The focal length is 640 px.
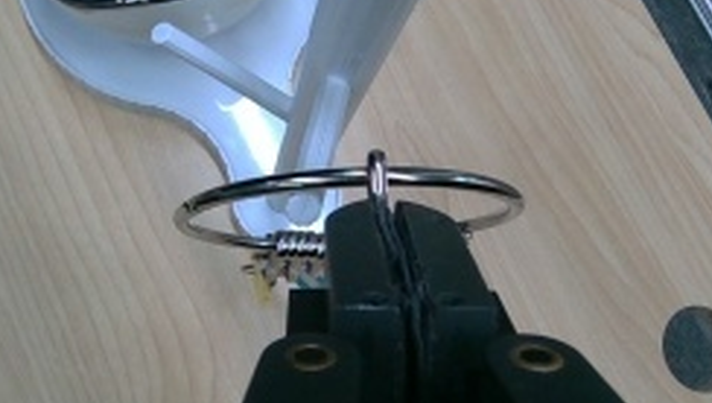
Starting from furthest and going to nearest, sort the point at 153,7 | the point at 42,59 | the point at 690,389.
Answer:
the point at 690,389, the point at 42,59, the point at 153,7

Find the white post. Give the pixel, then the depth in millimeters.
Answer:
(374, 16), 134 millimeters

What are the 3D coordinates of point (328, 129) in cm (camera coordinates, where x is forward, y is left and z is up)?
(16.6, 0.7, 1.9)

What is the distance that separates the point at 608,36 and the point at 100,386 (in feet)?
1.181

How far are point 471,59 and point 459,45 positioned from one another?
1.1 cm

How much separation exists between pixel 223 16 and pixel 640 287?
0.910 ft

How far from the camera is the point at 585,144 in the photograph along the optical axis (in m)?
0.388

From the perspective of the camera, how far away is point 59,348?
0.310 m

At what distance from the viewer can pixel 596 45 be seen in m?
0.403

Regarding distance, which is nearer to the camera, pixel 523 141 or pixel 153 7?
pixel 153 7

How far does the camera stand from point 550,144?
0.384 m

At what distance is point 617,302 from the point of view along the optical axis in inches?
14.58

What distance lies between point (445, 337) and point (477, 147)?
305mm

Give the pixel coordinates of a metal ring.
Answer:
(348, 173)

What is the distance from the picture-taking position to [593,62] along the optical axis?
15.77 inches

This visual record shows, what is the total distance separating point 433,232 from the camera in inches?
4.00

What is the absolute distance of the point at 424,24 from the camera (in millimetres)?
385

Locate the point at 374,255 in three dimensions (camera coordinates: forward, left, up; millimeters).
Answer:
(93, -3, -8)
